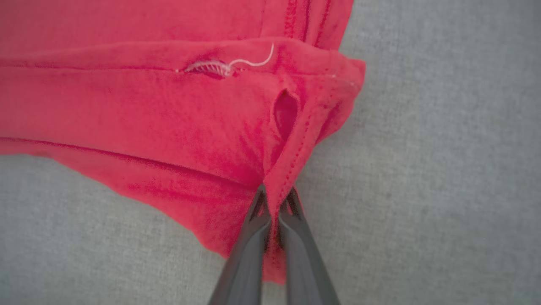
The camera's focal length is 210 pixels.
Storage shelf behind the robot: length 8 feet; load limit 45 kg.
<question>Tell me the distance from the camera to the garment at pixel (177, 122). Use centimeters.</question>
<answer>around 10.1 centimeters</answer>
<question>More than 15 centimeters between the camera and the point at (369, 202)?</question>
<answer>nope</answer>
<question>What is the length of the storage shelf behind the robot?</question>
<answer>8 feet</answer>
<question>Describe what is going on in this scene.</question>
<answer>A gripper with two dark jaws is pinching the edge of a pinkish-red piece of fabric, which looks like a garment with stitched seams. The fabric is lying folded on a plain grey surface, and a loose pale thread shows near one of its seams.</answer>
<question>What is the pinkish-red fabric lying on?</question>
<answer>The pinkish-red fabric is lying on a grey surface.</answer>
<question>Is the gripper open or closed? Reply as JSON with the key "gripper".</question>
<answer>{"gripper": "closed"}</answer>
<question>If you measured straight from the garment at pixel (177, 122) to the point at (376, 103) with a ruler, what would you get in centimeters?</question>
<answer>around 9.8 centimeters</answer>
